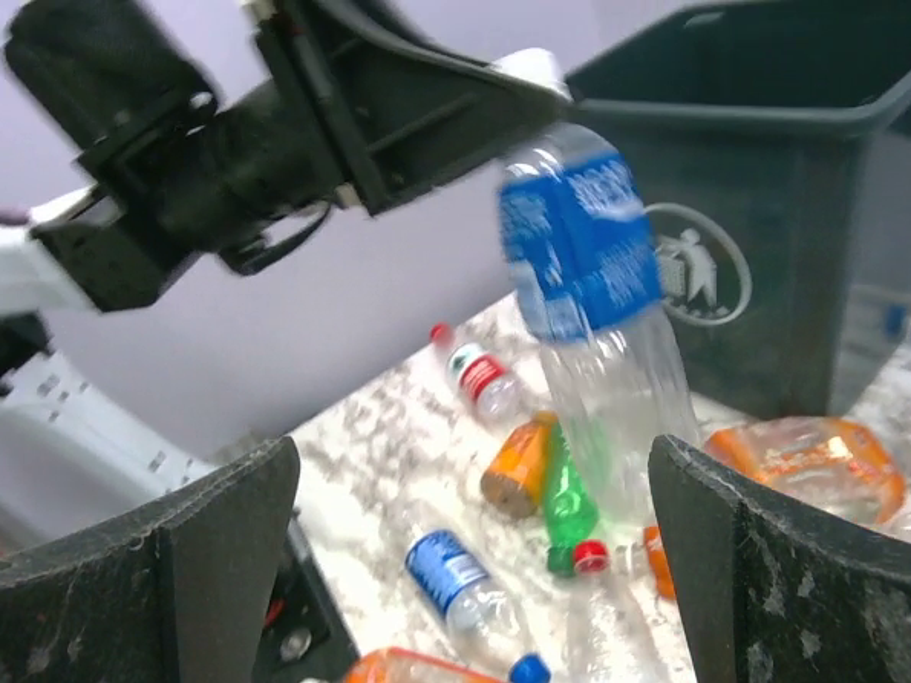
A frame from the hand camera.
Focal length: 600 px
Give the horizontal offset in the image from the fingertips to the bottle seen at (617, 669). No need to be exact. Just about 98mm to the right.
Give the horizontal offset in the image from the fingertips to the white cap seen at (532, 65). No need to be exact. Just about 21mm to the right.
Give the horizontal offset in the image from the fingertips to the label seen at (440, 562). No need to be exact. Just about 43mm to the left.
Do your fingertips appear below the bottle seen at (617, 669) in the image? No.
